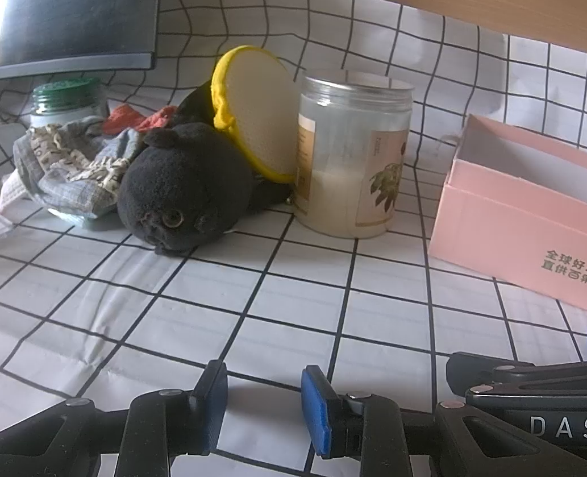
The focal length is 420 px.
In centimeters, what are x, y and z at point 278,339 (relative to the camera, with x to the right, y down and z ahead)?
(-0.6, 4.5, 18.8)

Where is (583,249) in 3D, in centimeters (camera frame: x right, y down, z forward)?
(17.6, 0.3, 21.3)

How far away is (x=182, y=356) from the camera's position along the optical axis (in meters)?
0.172

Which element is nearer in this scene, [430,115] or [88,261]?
[88,261]

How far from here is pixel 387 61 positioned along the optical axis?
1.312 ft

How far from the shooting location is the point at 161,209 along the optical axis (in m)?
0.208

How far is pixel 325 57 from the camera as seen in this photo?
41.7 centimetres

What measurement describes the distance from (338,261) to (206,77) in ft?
0.940

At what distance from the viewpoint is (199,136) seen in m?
0.230

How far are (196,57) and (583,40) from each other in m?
0.434

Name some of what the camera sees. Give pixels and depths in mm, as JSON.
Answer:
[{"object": "plush toy", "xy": [183, 189], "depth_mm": 209}, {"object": "jar", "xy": [66, 95], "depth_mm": 308}, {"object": "cloth", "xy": [274, 291], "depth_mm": 219}]

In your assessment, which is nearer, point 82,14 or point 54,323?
point 54,323

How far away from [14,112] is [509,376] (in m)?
0.594

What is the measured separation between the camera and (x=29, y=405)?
0.135 metres

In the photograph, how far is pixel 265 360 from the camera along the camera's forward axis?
0.175 meters

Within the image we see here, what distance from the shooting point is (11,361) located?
15.2 centimetres

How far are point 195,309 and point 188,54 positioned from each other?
34.4 centimetres

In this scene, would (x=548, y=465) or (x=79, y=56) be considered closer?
(x=548, y=465)
